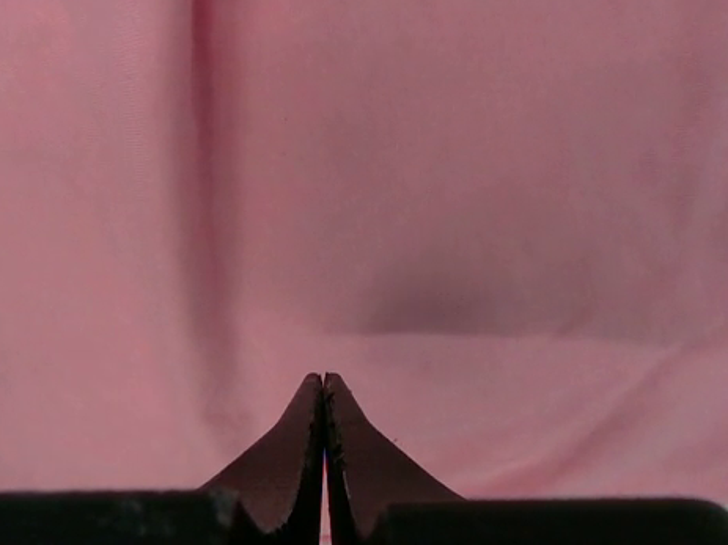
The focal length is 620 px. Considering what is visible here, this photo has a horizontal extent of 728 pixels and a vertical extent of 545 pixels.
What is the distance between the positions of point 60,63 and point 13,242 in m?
0.058

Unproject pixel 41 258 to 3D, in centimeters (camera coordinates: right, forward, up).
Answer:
(-9.1, 17.0, 0.4)

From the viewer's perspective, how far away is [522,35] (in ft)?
0.395

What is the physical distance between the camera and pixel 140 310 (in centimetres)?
17.4

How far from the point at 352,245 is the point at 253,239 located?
25mm

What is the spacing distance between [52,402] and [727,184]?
8.04 inches

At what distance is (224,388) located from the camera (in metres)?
0.185

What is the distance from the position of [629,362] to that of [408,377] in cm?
5.6

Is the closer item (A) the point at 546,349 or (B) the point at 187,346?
(A) the point at 546,349

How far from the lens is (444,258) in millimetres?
148

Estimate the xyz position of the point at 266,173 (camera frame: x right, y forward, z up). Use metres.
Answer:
(-0.023, 0.145, 0.023)

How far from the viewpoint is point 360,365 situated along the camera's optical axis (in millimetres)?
171

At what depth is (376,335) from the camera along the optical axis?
0.538ft

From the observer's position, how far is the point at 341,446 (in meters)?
0.097

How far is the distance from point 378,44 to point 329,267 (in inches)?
2.16

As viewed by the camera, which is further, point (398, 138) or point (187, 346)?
point (187, 346)

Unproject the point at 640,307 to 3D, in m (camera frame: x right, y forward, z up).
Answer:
(0.064, 0.147, -0.008)

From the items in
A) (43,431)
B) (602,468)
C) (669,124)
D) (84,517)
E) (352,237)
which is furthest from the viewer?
(43,431)

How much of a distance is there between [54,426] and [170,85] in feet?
0.450

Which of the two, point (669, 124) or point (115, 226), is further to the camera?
point (115, 226)

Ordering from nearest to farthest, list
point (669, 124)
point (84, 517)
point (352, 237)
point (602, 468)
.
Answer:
point (84, 517) < point (669, 124) < point (352, 237) < point (602, 468)

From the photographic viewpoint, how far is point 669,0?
11.3 centimetres

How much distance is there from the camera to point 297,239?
153 mm
